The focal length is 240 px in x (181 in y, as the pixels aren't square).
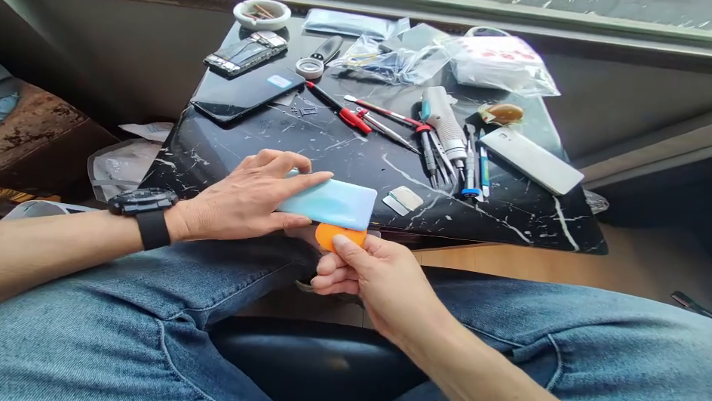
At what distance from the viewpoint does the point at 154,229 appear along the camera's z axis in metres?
0.163

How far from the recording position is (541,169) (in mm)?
379

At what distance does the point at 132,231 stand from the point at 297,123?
0.857 ft

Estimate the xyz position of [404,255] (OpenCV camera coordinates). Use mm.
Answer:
(42, 67, 240)

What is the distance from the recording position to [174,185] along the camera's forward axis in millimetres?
239

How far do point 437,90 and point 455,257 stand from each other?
842mm

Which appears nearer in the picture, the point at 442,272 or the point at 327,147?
the point at 327,147

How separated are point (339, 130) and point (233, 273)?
0.953 ft

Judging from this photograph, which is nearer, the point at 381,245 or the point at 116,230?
the point at 116,230

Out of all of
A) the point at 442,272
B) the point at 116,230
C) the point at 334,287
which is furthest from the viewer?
the point at 442,272

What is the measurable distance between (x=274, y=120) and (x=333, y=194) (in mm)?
171

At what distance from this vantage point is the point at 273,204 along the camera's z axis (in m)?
0.218

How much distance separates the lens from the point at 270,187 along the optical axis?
21.6cm

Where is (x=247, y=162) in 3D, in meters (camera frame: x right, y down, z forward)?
(-0.118, -0.055, 0.236)

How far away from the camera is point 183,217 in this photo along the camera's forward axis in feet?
0.582

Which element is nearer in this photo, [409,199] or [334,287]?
[334,287]

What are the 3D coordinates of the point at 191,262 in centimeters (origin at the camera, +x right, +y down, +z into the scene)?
(-18.8, 9.6, 24.1)

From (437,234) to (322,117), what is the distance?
25.6cm

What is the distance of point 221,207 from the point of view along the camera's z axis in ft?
0.636

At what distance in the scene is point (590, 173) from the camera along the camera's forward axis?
34.87 inches

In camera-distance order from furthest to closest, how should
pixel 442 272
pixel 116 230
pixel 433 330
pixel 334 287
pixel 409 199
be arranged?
pixel 442 272, pixel 409 199, pixel 334 287, pixel 433 330, pixel 116 230

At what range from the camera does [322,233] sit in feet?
0.849

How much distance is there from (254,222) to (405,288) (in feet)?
0.473
